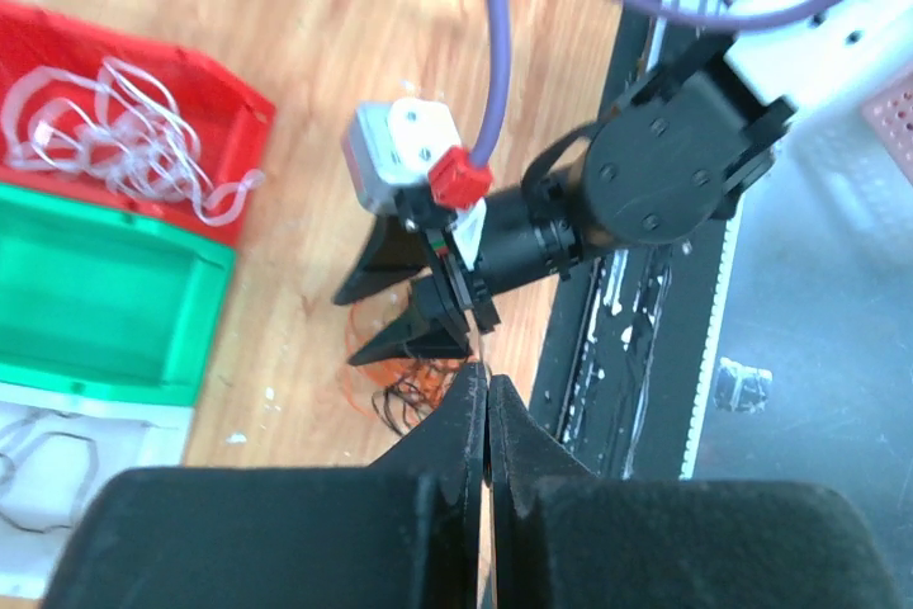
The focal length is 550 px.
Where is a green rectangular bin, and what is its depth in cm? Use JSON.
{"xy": [85, 288], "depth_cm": 41.6}
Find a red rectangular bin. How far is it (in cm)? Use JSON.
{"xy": [22, 38], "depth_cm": 37.1}
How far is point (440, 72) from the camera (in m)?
0.496
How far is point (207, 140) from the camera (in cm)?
44.2
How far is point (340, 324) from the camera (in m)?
0.456
